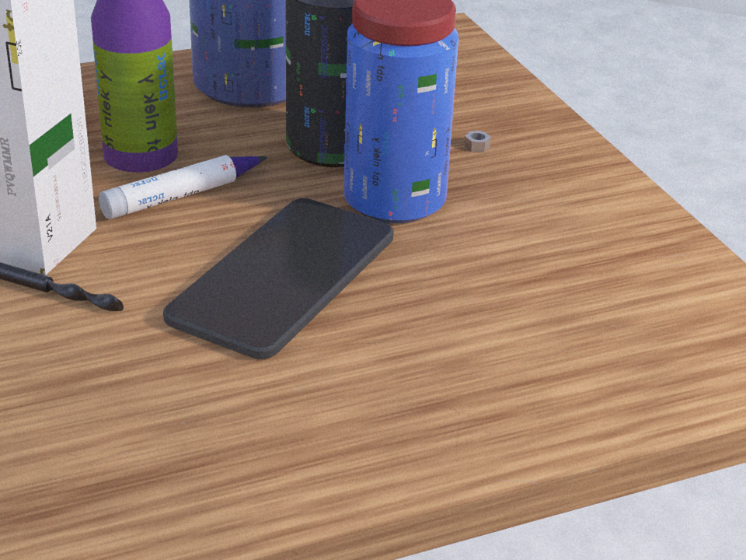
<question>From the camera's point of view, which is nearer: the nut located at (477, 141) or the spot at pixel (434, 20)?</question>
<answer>The spot at pixel (434, 20).</answer>
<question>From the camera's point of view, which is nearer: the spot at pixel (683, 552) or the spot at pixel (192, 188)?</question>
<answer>The spot at pixel (192, 188).</answer>
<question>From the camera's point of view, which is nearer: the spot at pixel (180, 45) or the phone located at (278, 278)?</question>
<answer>The phone located at (278, 278).</answer>
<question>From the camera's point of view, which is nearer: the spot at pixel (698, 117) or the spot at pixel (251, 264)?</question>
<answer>The spot at pixel (251, 264).</answer>
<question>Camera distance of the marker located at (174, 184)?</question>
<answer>85.4 cm.</answer>
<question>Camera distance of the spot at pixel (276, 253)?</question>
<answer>80.2 cm.</answer>
